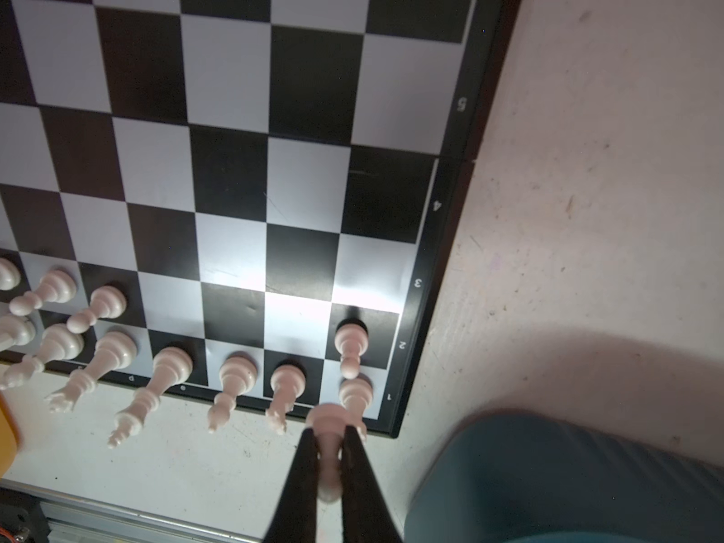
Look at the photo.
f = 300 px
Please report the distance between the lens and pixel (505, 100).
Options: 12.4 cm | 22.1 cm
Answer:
12.4 cm
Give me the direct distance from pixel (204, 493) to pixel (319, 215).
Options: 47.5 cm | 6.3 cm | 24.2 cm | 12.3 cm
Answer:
24.2 cm
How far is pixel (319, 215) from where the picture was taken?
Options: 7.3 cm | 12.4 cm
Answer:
12.4 cm
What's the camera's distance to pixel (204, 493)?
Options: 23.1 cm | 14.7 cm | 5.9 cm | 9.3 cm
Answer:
23.1 cm
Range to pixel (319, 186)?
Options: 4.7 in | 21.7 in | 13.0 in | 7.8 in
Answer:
4.7 in
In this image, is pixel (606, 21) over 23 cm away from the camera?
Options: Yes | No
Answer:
No
